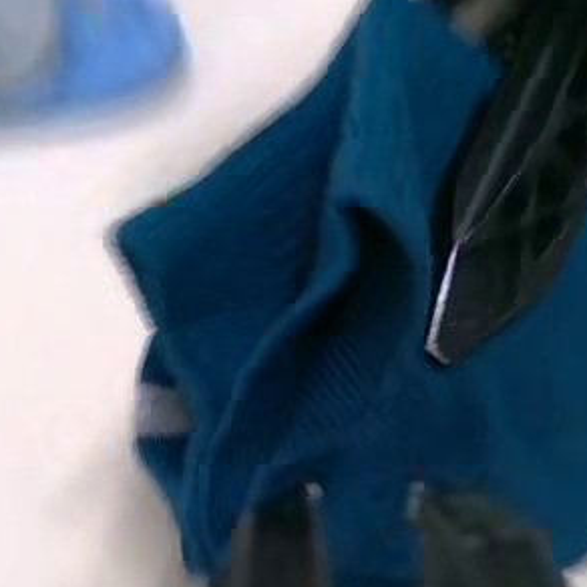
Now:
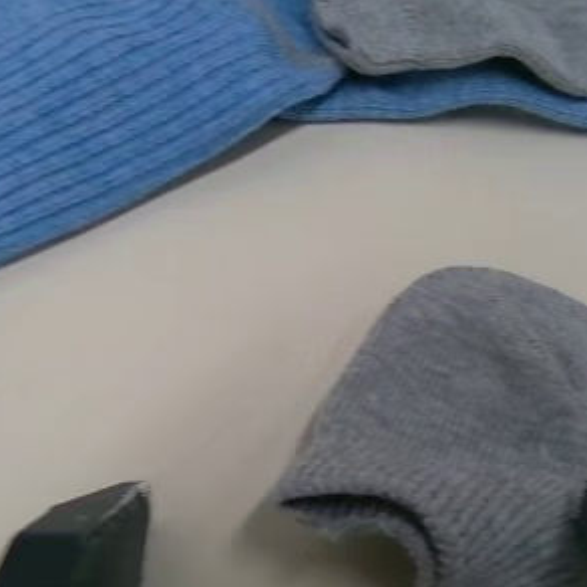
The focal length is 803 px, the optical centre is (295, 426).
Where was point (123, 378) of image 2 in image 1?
out of view
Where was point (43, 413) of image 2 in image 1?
out of view
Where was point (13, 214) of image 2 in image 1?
out of view
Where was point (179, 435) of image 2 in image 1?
out of view
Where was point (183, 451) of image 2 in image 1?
out of view
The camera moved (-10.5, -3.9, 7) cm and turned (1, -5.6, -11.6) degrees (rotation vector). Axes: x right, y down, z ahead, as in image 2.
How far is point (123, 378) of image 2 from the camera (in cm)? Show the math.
In image 1: out of view, so can't triangulate
Depth by eye ≈ 11.2 cm
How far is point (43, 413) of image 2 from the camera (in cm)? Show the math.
In image 1: out of view, so can't triangulate
Depth by eye ≈ 10.7 cm
